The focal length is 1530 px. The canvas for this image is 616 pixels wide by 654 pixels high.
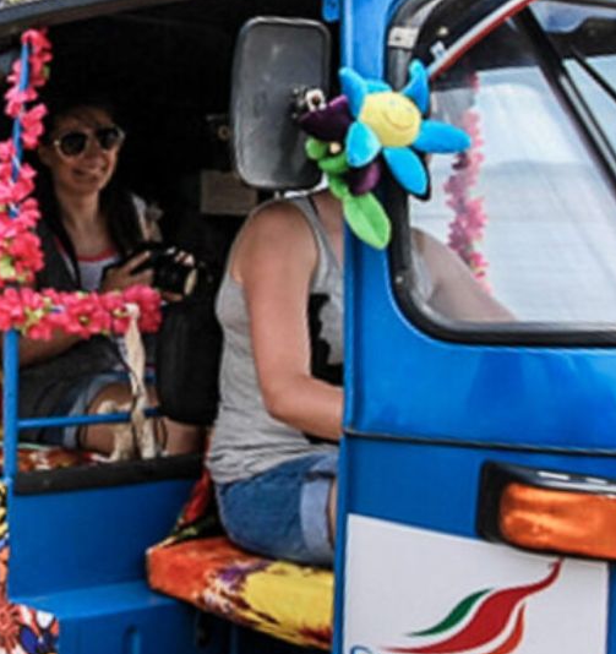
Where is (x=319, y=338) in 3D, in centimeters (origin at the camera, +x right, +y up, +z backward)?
(3, -3, -342)

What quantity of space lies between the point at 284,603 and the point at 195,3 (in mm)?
1545

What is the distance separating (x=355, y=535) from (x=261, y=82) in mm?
864

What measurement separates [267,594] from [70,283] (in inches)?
64.0

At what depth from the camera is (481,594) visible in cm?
270

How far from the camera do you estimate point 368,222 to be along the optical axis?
112 inches

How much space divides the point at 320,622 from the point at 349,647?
0.29 metres

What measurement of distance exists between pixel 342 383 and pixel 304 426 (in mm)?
129

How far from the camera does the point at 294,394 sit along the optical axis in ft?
10.6

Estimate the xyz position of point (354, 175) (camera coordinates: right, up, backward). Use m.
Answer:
(0.09, 0.28, -2.83)

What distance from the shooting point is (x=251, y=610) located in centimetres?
336

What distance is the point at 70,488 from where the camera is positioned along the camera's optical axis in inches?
151

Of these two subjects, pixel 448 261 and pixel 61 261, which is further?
pixel 61 261

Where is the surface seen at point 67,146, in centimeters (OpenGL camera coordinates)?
(-72, 54, -459)

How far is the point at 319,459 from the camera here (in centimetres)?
342

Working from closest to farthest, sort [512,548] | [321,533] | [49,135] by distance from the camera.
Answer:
[512,548]
[321,533]
[49,135]

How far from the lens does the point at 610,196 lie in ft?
9.55

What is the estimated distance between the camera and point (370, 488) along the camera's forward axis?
9.38 feet

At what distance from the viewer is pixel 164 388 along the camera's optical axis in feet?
12.8

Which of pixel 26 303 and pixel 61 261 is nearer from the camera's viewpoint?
pixel 26 303

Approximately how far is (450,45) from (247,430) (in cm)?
107

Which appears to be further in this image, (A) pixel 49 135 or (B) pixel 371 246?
(A) pixel 49 135

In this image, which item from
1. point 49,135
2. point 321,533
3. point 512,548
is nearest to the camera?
point 512,548
